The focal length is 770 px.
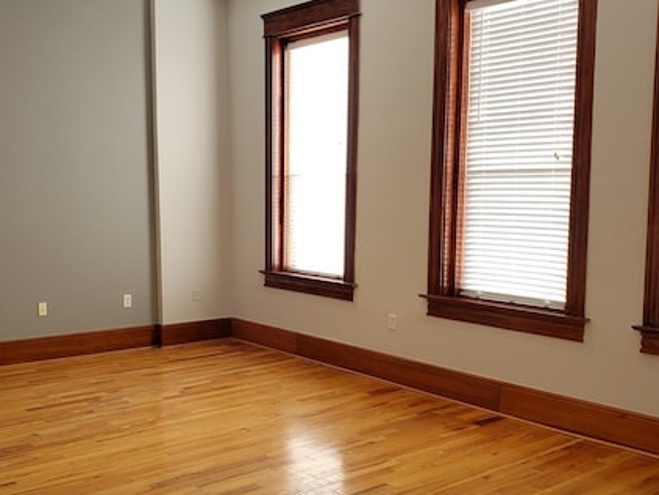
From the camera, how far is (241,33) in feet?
21.1

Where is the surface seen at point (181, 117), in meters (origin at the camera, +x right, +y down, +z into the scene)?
(-1.22, -1.07, 6.34)

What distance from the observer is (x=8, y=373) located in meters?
5.30

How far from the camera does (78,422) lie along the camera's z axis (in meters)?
4.22

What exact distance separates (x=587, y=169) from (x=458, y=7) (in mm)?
1355

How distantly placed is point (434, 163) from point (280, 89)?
1.84m

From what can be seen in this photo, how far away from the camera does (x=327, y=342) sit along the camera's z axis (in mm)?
5726

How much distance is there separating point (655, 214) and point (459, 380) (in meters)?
1.55

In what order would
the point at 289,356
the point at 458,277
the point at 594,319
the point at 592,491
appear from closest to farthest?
the point at 592,491 → the point at 594,319 → the point at 458,277 → the point at 289,356

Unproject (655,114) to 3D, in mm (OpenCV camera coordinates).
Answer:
(1537, -624, 3786)

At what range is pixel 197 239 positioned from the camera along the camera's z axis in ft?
21.3

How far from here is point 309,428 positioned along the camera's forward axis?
4.18 meters

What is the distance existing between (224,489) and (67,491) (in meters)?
0.68

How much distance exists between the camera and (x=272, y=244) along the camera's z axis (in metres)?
6.26

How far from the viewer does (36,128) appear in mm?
5647

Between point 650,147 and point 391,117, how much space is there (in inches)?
70.6

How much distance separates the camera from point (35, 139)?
564 centimetres

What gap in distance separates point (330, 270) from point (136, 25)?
2.50 meters

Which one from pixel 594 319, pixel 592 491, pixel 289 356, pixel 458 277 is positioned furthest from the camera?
pixel 289 356

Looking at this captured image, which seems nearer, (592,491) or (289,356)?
(592,491)

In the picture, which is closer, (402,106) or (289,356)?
(402,106)

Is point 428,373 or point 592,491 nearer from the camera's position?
point 592,491

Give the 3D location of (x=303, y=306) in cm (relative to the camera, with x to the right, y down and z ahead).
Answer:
(-20, 46, 594)
